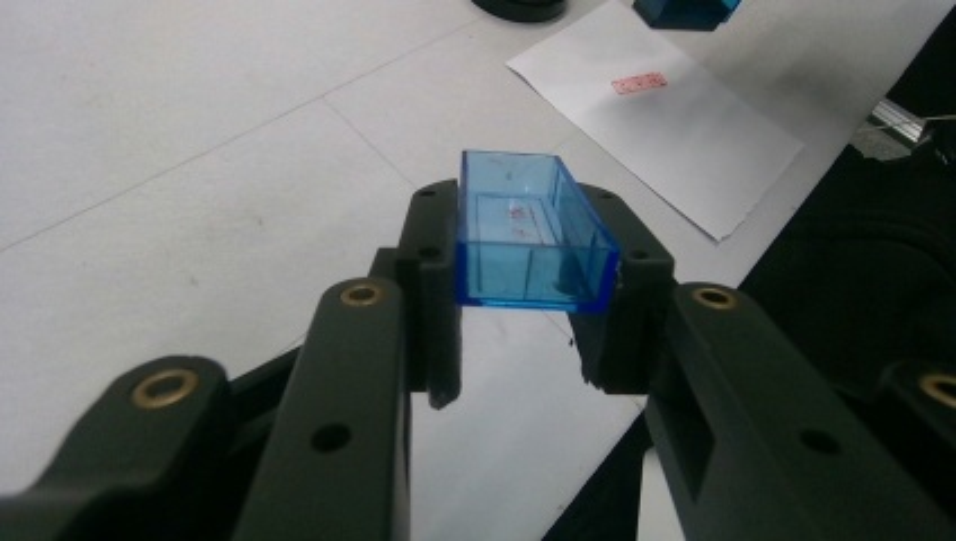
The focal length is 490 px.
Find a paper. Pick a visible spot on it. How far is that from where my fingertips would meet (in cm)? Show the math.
Where the fingertips would meet: pixel (499, 249), depth ≈ 10.8 cm
Paper: pixel (697, 145), depth ≈ 26.7 cm
Forward = object depth - fingertip depth = 26.7 - 10.8 = 15.9 cm
Right of the fingertips ≈ 11.5 cm
Down from the fingertips ≈ -6.4 cm
Total distance = √(forward² + right² + down²) = √(15.9² + 11.5² + (-6.4)²) = 20.6 cm
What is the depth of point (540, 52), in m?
0.28
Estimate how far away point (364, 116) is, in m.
0.23
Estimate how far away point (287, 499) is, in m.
0.05
